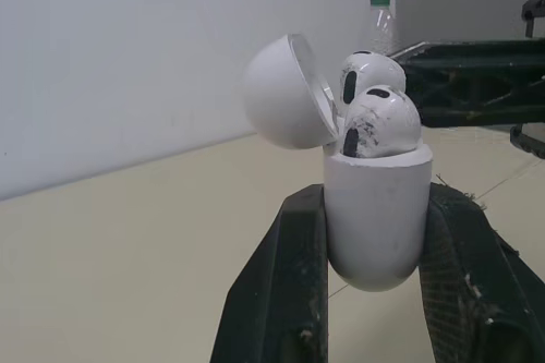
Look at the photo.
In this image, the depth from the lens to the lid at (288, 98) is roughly 7.5 centimeters.
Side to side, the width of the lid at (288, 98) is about 1.6 centimeters.
